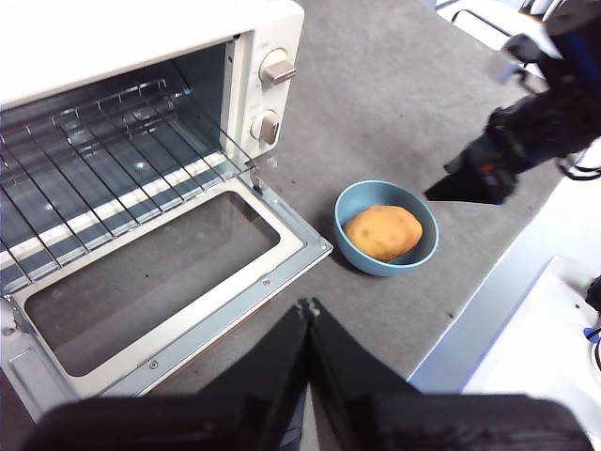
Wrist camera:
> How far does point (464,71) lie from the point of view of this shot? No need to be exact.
Approx. 0.83 meters.
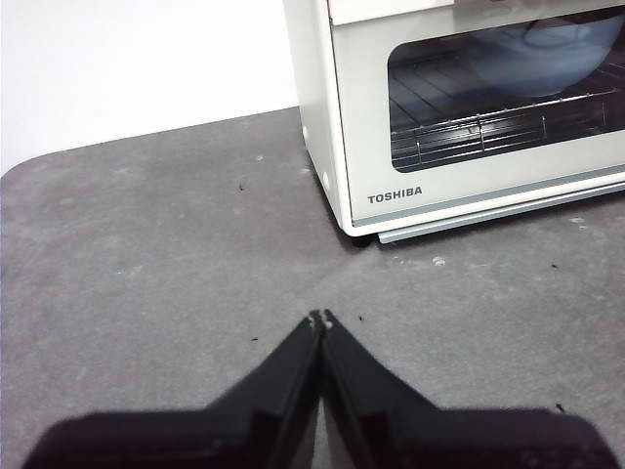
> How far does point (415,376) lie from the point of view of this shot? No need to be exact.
Approx. 0.26 meters.
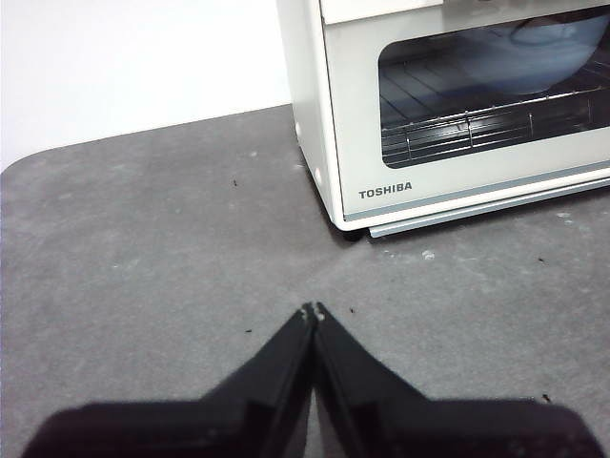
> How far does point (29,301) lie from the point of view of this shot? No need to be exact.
Approx. 0.36 meters.
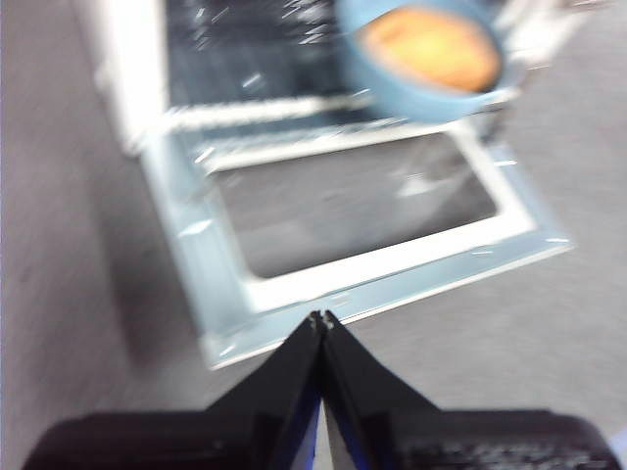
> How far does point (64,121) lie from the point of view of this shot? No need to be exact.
Approx. 0.33 meters.
